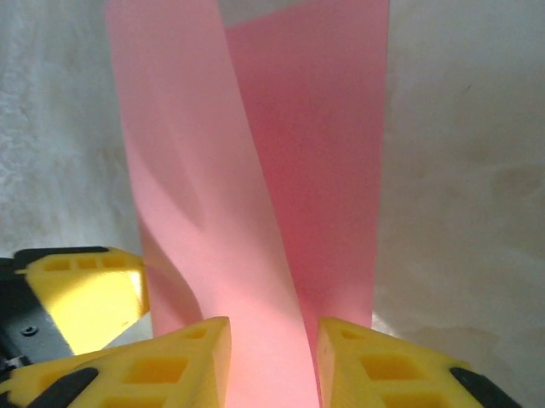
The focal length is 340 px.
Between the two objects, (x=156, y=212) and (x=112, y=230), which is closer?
(x=156, y=212)

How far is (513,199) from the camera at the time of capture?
74 millimetres

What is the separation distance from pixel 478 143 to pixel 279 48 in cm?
6.7

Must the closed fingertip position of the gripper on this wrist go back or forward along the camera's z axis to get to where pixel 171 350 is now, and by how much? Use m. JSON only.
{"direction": "back", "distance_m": 0.022}

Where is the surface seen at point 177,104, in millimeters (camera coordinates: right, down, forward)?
(-42, -46, 149)

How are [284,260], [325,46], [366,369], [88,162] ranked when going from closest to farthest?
[366,369] → [325,46] → [284,260] → [88,162]

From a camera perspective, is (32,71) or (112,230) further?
(32,71)

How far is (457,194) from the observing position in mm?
81

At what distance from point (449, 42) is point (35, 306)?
0.576 ft

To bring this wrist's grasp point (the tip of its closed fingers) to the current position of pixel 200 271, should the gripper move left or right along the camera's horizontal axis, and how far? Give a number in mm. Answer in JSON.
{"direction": "left", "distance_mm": 34}

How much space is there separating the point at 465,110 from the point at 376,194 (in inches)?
1.17

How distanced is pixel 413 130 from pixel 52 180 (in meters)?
0.30

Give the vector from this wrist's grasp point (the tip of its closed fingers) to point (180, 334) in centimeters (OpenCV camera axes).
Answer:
(-2.2, -0.5, -1.5)

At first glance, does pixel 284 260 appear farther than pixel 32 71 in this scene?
No

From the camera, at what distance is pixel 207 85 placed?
134mm

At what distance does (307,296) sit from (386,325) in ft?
0.09

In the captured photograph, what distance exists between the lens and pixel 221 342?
8.1 centimetres

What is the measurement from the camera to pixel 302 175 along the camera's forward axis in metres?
0.11

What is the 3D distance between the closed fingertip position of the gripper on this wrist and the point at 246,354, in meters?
0.06

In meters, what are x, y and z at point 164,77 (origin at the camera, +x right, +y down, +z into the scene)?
(-0.049, -0.060, 0.153)

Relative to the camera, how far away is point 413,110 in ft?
0.28

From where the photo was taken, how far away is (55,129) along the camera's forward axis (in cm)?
25.8

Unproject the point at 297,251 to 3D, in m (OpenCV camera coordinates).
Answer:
(0.009, 0.015, 0.116)

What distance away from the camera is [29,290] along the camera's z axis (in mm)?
138

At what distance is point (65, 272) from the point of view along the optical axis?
146 mm

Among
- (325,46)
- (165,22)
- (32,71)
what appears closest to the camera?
(325,46)
